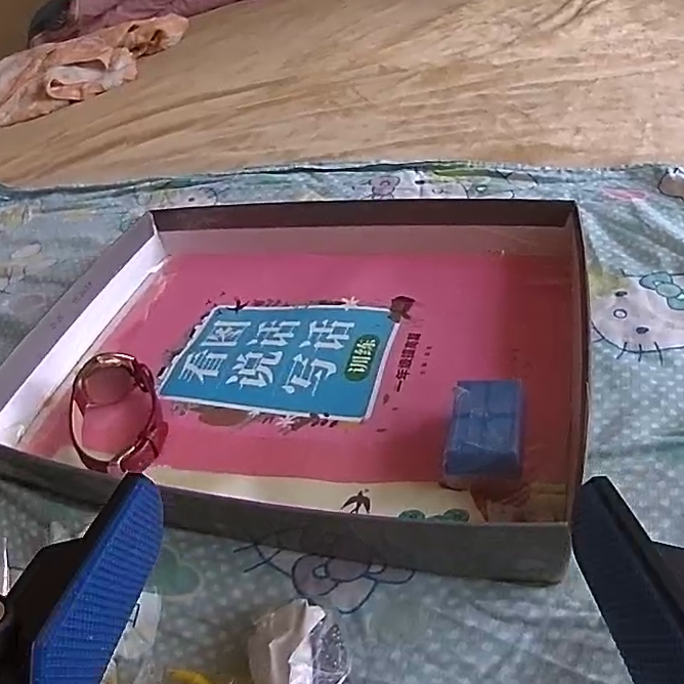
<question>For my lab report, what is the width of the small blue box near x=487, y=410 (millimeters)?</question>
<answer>30</answer>
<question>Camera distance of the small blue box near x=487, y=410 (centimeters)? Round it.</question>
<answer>25</answer>
